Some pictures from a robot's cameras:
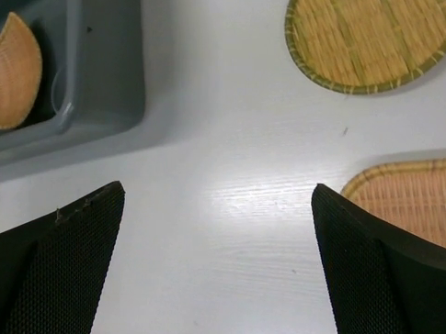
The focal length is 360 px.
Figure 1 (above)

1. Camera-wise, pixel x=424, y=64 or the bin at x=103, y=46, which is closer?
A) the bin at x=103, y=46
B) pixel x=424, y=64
B) pixel x=424, y=64
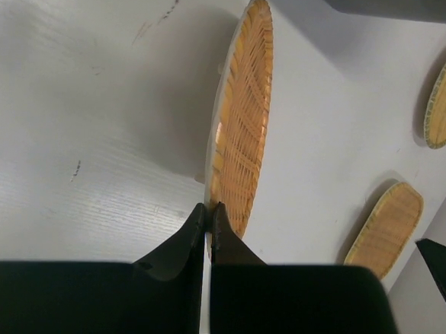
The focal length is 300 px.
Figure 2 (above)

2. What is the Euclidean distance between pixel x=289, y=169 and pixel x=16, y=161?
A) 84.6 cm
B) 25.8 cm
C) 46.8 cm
B) 25.8 cm
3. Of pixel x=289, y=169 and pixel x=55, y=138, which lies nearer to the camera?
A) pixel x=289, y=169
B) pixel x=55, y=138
B) pixel x=55, y=138
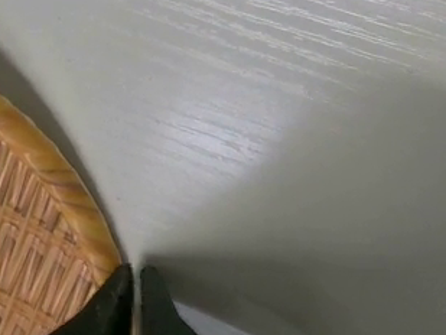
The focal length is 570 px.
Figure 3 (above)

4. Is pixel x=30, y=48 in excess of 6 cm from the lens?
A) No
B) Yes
B) Yes
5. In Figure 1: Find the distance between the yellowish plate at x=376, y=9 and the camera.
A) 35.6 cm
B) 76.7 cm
A) 35.6 cm
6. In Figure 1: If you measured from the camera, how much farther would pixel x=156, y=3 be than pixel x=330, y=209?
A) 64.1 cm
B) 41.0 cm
B) 41.0 cm
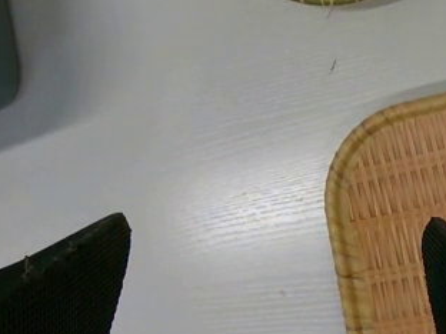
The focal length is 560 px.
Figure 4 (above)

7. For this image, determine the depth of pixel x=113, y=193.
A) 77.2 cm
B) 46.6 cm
B) 46.6 cm
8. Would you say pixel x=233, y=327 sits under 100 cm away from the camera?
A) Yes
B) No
A) Yes
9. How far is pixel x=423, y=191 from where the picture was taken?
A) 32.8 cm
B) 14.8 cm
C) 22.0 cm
A) 32.8 cm
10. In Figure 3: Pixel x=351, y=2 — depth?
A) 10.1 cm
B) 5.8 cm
A) 10.1 cm
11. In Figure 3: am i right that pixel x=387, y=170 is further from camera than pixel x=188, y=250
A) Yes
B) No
B) No
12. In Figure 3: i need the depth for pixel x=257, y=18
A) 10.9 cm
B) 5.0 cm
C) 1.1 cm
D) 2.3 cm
A) 10.9 cm
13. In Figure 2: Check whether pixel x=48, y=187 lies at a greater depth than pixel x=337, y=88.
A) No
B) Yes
A) No
